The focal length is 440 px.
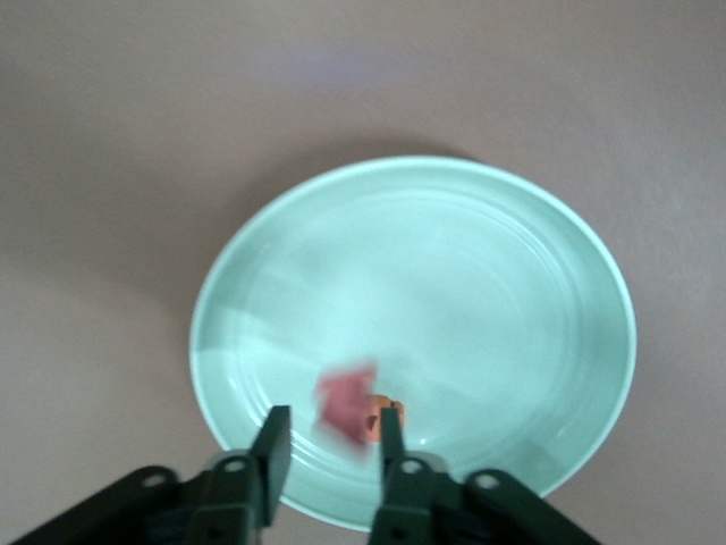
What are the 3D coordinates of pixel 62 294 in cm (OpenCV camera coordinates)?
(-15.0, 1.0, 21.5)

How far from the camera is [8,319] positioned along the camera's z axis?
0.221 metres

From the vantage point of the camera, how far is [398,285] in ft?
0.669

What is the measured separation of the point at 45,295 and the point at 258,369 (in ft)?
0.365

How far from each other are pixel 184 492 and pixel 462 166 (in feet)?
0.451

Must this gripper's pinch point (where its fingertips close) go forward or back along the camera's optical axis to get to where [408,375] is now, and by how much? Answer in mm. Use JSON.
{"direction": "forward", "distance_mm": 59}

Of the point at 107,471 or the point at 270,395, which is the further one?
the point at 107,471

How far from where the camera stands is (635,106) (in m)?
0.178

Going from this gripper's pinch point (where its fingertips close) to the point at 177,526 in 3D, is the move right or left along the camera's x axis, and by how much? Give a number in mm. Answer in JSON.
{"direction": "left", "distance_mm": 34}

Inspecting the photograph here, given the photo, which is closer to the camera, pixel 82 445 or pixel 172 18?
pixel 172 18

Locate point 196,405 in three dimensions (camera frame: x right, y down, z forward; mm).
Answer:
(-93, 72, 240)

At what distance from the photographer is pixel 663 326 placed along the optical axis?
0.708 ft

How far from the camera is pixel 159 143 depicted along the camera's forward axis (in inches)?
7.36

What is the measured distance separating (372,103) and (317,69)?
26 mm

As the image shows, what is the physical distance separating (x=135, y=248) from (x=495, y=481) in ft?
0.598

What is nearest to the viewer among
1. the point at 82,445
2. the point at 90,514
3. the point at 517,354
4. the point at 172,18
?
the point at 90,514

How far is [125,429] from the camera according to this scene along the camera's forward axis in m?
0.247

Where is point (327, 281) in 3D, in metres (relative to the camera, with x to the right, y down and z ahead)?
(-0.018, 0.003, 0.203)

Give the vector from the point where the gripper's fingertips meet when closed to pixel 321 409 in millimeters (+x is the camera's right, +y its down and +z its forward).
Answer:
(-12, 10, 64)

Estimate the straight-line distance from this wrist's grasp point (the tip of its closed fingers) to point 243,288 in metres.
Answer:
0.076

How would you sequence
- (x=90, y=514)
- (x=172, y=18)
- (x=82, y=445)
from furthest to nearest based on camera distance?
(x=82, y=445)
(x=172, y=18)
(x=90, y=514)

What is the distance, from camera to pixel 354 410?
0.225 m

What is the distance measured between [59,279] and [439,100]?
0.197 metres

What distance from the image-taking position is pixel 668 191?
0.191 metres

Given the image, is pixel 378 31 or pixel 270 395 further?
pixel 270 395

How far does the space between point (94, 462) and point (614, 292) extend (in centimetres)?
29.3

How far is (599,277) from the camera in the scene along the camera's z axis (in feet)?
0.599
